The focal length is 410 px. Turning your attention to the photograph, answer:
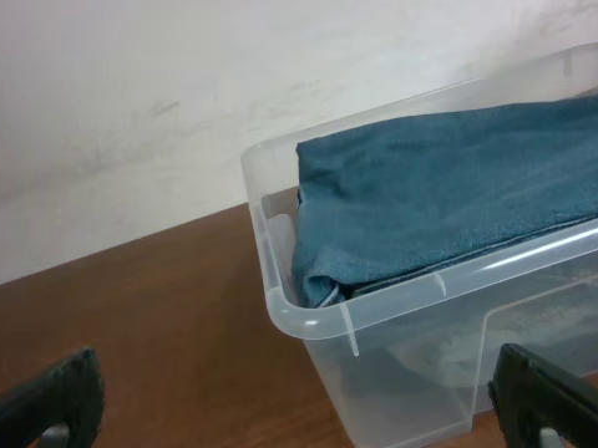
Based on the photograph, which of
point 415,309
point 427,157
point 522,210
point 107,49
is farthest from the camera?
point 107,49

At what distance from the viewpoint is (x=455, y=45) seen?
59.3 cm

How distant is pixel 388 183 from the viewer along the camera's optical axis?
334mm

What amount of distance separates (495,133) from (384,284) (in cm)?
21.8

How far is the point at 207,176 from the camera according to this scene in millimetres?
592

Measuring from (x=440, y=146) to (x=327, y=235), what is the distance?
155 mm

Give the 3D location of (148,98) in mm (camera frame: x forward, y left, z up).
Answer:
(533, 198, 165)

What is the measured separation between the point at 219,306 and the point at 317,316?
10.40 inches

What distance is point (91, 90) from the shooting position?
1.688 ft

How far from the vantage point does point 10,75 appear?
490 mm

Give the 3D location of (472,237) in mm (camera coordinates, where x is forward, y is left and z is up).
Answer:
(215, -93, -7)

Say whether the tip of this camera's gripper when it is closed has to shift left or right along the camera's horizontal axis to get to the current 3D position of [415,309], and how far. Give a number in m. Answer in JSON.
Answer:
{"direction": "right", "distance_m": 0.049}

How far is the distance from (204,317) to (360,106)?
1.245ft

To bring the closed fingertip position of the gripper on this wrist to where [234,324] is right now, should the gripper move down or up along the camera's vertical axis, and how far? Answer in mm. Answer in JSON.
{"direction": "down", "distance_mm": 62}

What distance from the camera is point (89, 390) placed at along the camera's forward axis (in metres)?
0.09

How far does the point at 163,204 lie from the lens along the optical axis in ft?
1.96

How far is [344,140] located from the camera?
377 mm

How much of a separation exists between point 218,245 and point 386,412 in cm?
35.1

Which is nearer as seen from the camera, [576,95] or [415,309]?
[415,309]

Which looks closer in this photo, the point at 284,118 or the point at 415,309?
the point at 415,309

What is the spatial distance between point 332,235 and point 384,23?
420 mm

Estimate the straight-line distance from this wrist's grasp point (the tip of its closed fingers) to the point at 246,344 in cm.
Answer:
27.9

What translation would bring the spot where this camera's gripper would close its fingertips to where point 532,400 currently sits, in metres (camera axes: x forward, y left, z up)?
(-0.016, -0.046, -0.001)

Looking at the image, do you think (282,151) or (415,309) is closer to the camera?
(415,309)

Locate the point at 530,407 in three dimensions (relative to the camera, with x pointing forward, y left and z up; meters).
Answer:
(0.080, -0.046, -0.037)

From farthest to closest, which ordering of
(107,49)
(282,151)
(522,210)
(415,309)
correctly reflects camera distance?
(107,49) > (282,151) > (522,210) > (415,309)

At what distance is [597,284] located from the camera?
202 millimetres
